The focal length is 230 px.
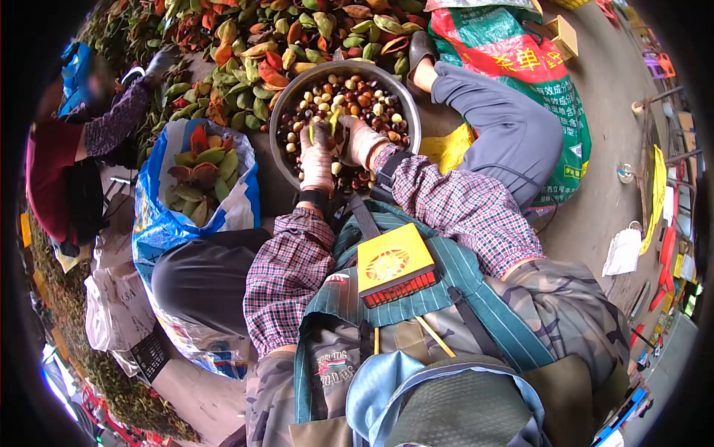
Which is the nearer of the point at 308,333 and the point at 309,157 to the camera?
the point at 308,333

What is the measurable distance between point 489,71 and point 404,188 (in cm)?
44.9

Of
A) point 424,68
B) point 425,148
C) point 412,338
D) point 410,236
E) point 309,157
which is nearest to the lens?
point 412,338

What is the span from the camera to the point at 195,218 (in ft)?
1.492

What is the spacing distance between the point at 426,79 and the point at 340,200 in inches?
14.95

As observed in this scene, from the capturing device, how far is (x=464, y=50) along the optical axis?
403 mm

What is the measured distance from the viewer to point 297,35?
0.419m

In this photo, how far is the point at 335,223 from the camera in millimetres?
426

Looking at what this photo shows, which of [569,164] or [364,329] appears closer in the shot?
[364,329]

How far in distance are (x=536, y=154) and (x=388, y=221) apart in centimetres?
26.1

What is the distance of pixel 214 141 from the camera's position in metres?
0.497

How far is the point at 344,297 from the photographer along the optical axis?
0.247 metres

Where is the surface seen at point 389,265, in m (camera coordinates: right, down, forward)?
(0.029, 0.043, 0.254)

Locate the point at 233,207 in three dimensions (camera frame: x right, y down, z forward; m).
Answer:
(-0.235, -0.037, 0.366)

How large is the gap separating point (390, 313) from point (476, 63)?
0.620m

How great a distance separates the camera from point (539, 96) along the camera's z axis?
35.8 centimetres

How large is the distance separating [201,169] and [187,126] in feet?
0.530

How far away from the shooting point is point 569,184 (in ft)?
1.379

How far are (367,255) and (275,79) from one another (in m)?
0.466

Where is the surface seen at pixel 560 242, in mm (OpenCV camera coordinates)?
(706, 54, 595)

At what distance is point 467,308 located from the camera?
176 mm

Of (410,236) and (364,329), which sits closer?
(364,329)

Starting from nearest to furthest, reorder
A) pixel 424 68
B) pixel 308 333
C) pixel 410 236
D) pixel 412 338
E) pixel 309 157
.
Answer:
pixel 412 338, pixel 308 333, pixel 410 236, pixel 309 157, pixel 424 68
